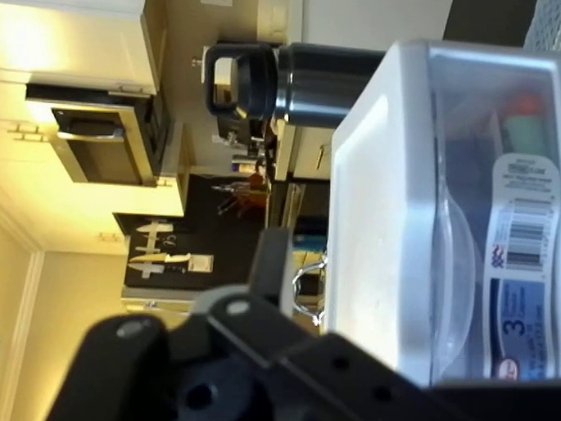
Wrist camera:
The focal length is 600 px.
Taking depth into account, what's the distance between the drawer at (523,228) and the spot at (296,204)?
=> 210.2 cm
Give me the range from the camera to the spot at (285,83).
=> 55.9 cm
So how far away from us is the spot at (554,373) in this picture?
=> 19.1 cm
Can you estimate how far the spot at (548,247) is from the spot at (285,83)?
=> 39.5 cm
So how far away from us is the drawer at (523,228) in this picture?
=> 19.5 cm
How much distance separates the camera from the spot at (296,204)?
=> 229.7 cm
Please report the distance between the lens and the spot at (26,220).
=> 336.7 cm
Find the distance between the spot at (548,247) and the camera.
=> 19.6 cm
